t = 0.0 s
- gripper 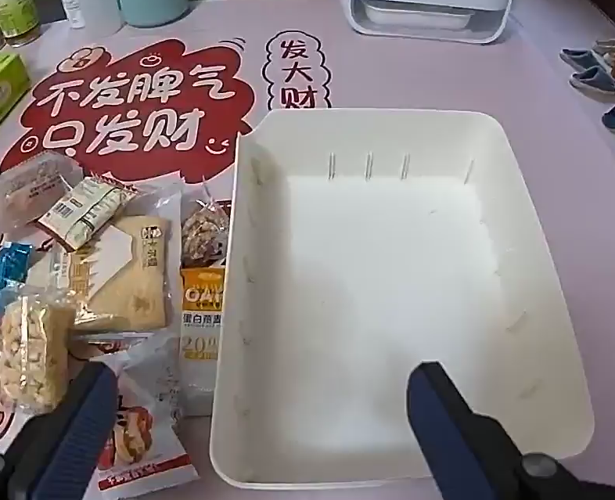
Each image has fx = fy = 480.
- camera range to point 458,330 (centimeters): 38.9
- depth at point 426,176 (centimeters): 47.5
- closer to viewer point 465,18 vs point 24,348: point 24,348
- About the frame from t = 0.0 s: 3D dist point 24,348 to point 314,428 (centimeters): 23.4
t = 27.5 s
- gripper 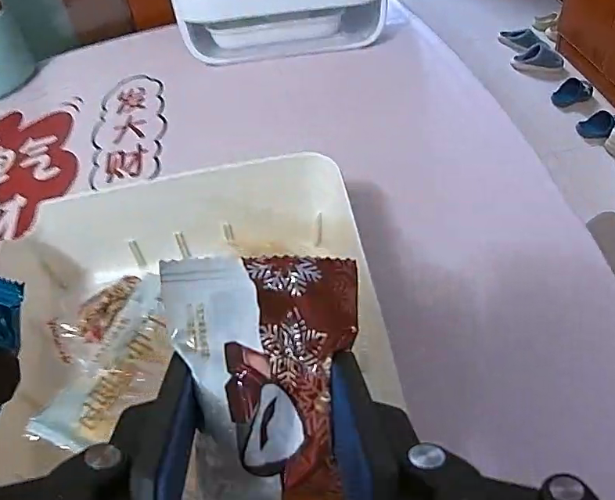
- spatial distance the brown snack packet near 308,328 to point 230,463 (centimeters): 3.9
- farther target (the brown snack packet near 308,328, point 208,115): point 208,115
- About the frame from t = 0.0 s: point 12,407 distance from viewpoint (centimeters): 33.6
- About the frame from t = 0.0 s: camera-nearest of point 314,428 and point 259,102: point 314,428
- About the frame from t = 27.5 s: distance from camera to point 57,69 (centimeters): 59.3
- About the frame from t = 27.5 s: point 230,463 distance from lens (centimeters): 10.7
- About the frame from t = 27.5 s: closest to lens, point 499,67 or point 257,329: point 257,329
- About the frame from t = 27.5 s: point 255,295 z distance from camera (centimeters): 11.7
